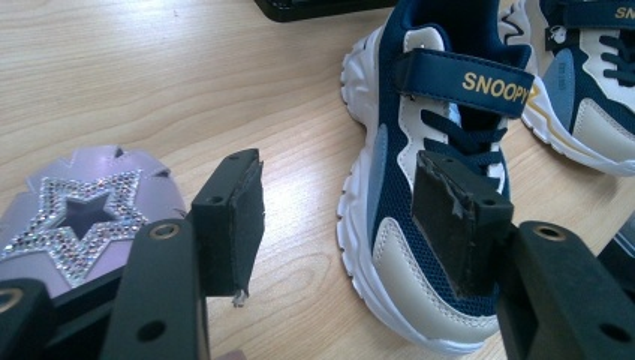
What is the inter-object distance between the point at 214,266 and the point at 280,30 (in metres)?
0.235

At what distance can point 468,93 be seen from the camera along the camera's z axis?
0.469ft

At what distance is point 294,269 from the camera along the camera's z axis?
0.172 m

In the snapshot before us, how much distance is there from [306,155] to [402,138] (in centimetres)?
6.9

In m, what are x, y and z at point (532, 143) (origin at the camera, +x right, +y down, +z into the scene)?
(0.190, -0.033, 0.285)

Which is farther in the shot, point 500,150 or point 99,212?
point 500,150

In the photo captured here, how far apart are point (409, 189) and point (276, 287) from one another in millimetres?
82

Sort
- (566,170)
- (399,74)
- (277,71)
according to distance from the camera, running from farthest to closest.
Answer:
(566,170) → (277,71) → (399,74)

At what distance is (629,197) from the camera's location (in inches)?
11.27

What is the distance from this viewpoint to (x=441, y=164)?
9.9 cm

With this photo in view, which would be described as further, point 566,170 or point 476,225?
point 566,170

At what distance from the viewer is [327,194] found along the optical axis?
0.200 metres

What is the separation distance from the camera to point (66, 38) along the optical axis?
20.4cm

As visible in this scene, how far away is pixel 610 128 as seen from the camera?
25.0cm

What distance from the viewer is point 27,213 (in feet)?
0.368

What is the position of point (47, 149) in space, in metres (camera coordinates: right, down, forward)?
(-0.140, -0.016, 0.167)

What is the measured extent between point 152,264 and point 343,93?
203 millimetres
